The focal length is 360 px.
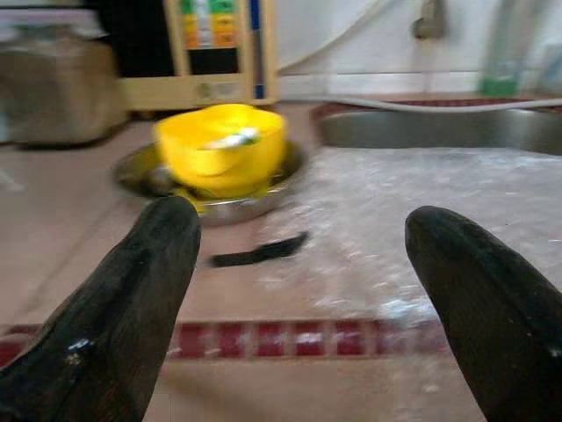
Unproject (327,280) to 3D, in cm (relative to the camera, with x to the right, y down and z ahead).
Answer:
(2.3, 3.8, 19.1)

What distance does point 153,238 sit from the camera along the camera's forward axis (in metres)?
0.080

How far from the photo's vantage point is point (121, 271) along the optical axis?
0.225 feet

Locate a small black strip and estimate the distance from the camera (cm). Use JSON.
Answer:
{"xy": [259, 251], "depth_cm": 23.1}

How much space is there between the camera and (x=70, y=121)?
0.403 meters

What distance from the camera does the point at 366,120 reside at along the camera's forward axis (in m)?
0.596

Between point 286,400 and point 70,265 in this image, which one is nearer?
point 286,400

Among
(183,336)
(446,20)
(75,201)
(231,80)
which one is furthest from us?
(446,20)

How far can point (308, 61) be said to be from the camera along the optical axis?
0.630 m

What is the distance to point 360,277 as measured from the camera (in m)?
0.187

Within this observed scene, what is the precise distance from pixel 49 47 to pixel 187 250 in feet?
1.308

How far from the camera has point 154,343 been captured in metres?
0.073

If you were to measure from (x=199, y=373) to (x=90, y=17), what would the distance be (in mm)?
427

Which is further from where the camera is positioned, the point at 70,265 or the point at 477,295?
the point at 70,265

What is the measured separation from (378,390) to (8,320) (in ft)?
0.662

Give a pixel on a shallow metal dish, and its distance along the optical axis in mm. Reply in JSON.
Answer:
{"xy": [145, 176], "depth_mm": 306}

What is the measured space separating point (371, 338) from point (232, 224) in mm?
129

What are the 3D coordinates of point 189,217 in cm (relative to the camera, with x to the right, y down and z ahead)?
(-2.6, 0.2, 9.6)

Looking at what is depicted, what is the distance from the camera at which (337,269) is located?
7.66 inches
